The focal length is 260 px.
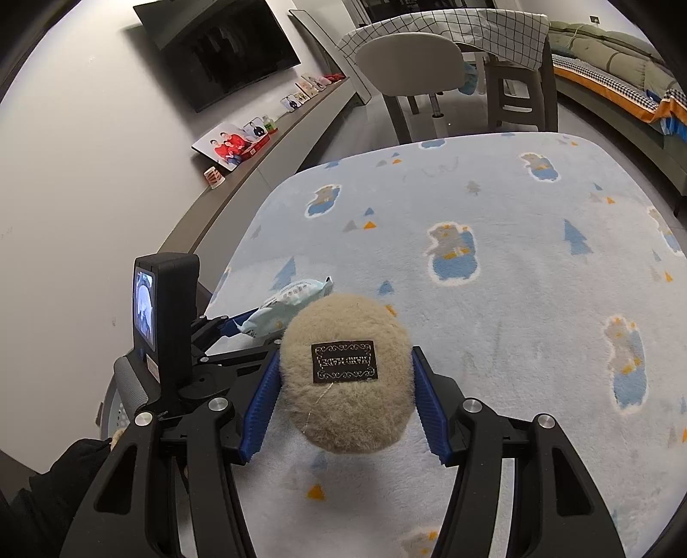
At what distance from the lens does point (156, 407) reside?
0.384 ft

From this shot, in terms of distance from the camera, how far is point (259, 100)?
1.33 meters

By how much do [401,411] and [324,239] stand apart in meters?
0.28

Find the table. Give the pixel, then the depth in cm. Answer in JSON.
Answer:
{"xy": [515, 215], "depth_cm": 24.9}

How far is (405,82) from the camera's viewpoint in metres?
0.64

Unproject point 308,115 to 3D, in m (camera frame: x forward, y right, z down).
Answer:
(1.315, -0.222, -1.067)

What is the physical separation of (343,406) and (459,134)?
1.79 metres

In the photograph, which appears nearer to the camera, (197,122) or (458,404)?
(458,404)

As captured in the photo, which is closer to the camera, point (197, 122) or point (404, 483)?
point (404, 483)

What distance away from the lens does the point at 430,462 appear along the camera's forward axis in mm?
155

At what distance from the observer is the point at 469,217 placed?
0.28 m

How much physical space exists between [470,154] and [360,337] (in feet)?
1.30

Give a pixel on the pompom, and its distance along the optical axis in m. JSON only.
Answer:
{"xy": [348, 378], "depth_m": 0.101}

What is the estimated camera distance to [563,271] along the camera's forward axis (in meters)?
0.19

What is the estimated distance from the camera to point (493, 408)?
15.9 centimetres

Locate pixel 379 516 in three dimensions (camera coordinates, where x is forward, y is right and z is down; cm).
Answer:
(14.1, 2.5, 16.4)

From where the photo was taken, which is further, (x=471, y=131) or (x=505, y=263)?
(x=471, y=131)

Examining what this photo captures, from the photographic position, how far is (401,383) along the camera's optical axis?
0.334 feet

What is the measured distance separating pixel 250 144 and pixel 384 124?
48.31 inches

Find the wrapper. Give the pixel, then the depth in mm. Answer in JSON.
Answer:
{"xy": [288, 305], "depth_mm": 234}
